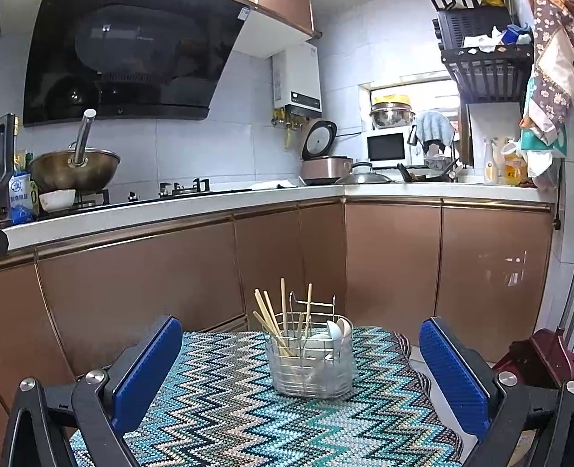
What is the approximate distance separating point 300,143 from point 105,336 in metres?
1.588

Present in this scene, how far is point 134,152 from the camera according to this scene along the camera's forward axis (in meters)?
1.071

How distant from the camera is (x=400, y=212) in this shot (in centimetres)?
106.3

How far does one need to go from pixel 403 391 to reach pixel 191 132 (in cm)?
134.3

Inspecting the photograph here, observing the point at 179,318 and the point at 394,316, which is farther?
the point at 394,316

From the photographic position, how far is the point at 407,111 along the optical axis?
148.4 cm

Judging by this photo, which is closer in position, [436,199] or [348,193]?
[436,199]

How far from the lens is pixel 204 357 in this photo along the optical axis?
1.822ft

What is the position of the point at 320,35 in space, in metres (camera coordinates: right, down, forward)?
(0.239, -1.513, 1.737)

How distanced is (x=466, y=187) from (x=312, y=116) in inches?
45.95

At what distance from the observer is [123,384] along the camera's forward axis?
0.235ft

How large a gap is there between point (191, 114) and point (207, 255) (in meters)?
0.798

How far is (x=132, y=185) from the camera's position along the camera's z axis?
108.3 centimetres

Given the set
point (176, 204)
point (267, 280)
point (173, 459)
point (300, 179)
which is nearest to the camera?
point (173, 459)

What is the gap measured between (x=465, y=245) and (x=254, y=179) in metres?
1.150

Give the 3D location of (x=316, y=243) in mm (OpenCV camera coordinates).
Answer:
(120, 39, 1124)

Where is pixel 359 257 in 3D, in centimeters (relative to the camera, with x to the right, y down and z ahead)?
(32.6, 10.8, 123.7)

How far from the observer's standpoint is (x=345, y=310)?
1331mm

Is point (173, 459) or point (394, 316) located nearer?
point (173, 459)

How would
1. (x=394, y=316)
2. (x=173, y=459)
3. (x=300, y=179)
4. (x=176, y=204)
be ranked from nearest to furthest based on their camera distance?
(x=173, y=459), (x=176, y=204), (x=394, y=316), (x=300, y=179)

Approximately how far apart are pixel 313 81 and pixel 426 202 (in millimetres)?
1182

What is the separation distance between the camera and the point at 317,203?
1.104 meters

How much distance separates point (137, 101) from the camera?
0.966 m
